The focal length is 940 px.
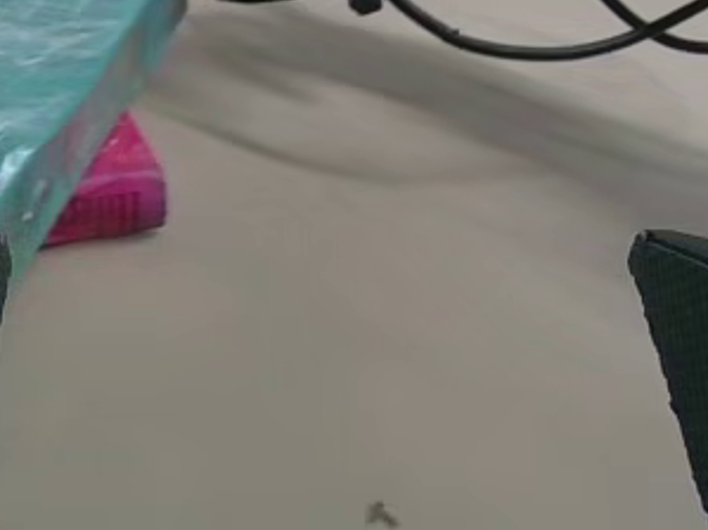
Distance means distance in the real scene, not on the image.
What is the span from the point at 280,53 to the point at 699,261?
325mm

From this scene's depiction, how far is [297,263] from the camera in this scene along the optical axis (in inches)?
11.72

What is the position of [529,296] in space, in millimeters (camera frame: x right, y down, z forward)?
(54, 10, 303)

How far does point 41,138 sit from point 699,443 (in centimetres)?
19.4

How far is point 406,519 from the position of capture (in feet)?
0.76

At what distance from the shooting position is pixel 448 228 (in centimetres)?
32.4

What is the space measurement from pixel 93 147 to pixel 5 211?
0.07 meters

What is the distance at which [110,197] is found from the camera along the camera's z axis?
28.6 cm

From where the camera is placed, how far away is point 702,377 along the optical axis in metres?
0.10

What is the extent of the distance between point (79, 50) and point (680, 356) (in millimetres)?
231

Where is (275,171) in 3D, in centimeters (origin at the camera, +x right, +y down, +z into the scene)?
(-2.8, -3.4, 33.5)

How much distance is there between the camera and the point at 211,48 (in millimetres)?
398

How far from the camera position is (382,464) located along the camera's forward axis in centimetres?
24.1

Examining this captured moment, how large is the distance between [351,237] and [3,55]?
0.13 meters

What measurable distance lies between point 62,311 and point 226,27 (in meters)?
0.19

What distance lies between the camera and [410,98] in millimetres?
388

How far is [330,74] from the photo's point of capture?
39.5cm

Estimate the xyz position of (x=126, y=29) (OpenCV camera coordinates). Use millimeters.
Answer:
(-75, -78, 299)
